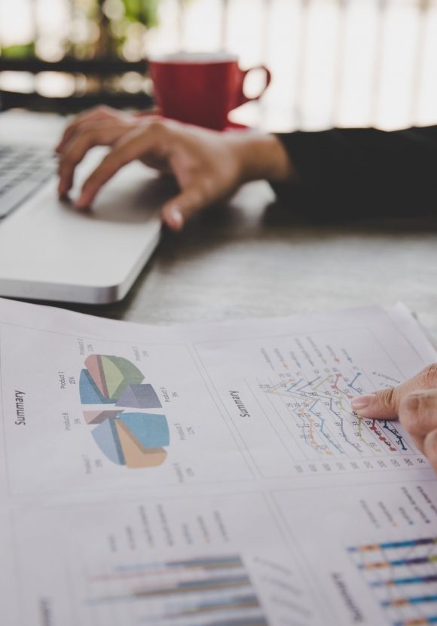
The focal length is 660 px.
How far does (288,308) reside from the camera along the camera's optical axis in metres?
0.59

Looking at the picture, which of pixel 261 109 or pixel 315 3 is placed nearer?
pixel 261 109

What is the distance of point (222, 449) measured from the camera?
0.38 metres

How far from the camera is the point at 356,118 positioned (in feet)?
12.0

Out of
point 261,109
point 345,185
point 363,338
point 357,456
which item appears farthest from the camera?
point 261,109

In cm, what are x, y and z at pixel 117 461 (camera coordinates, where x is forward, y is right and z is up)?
(36, -6, -8)

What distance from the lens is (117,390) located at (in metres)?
0.43

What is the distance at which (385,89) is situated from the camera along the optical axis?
13.5 feet

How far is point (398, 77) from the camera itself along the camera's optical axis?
13.5ft

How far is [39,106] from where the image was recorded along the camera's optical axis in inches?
56.1

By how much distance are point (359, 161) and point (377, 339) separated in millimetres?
414

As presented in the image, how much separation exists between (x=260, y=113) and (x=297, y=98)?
105 cm

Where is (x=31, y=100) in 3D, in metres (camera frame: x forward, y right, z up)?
(1.44, -0.41, 0.46)

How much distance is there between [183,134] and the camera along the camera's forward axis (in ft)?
2.63

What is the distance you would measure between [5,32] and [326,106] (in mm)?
1908

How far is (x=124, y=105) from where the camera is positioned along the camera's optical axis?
144 cm

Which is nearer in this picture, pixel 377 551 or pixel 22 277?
pixel 377 551

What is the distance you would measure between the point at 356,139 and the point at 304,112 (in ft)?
7.78

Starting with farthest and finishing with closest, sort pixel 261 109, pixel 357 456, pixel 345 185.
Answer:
pixel 261 109 → pixel 345 185 → pixel 357 456

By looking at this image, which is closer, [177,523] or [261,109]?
[177,523]

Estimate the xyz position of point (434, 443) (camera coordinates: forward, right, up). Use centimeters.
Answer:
(37, 12, -7)

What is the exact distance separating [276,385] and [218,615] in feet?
0.65

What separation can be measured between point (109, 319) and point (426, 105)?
372cm
